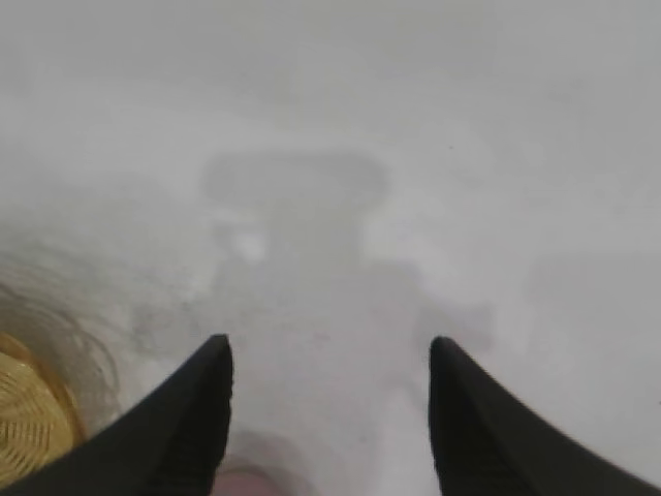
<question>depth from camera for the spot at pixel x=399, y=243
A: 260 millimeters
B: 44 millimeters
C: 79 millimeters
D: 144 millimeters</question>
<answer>A</answer>
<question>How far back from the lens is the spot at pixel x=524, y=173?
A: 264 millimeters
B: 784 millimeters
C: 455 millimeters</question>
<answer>A</answer>
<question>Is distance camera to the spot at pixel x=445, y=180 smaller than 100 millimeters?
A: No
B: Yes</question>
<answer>A</answer>
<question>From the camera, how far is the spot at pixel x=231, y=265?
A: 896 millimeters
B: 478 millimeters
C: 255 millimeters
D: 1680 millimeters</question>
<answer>C</answer>
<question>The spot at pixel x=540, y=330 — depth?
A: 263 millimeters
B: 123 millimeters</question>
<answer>A</answer>
